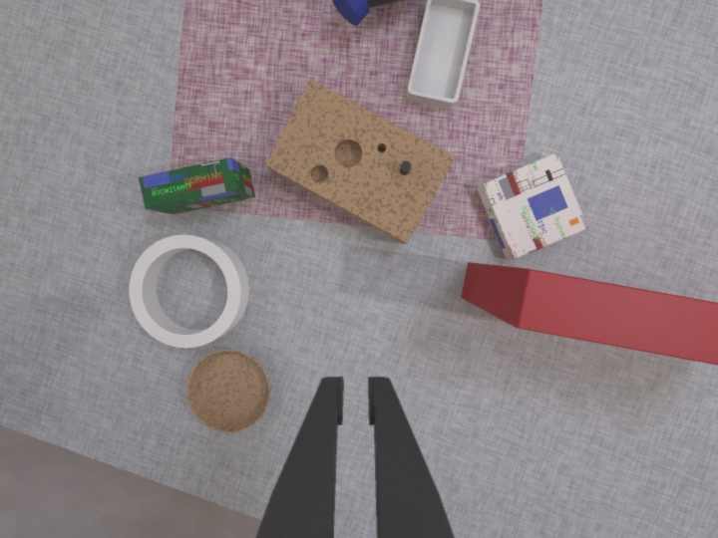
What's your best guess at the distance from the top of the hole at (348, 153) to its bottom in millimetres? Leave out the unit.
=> 11
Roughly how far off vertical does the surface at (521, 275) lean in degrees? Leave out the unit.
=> 0
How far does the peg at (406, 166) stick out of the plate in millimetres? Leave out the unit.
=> 16
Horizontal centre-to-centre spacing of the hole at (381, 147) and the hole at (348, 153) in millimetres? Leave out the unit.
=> 27
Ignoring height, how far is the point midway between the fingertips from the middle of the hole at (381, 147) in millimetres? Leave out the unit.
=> 131
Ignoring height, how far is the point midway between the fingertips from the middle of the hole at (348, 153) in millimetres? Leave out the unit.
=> 127
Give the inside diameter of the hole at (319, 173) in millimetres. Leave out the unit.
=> 14
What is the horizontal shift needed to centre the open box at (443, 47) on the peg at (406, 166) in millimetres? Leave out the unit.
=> 113
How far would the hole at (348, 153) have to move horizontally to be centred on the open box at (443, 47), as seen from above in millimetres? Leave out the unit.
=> 123
